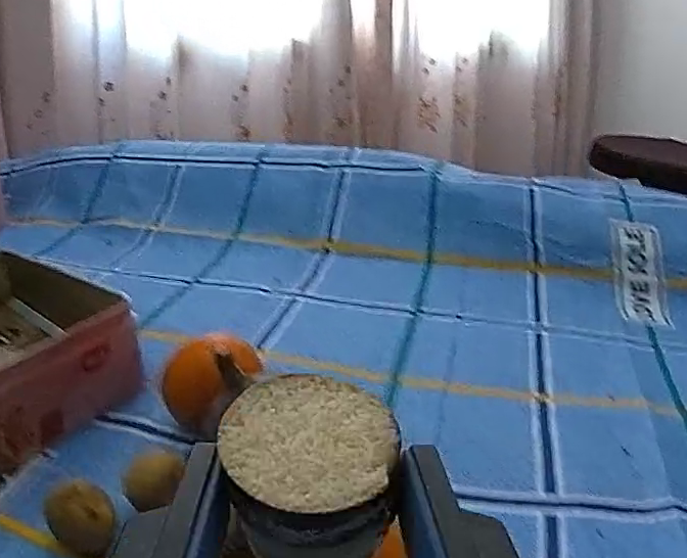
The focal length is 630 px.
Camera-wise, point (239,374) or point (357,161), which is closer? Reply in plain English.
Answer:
Weighing point (239,374) against point (357,161) for camera distance, the nearer is point (239,374).
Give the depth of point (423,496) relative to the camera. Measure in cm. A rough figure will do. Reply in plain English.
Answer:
Relative to the camera, point (423,496) sits at a depth of 10 centimetres.
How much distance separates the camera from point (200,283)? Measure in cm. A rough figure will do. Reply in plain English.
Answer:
As far as I can tell, point (200,283) is 43 centimetres from the camera.
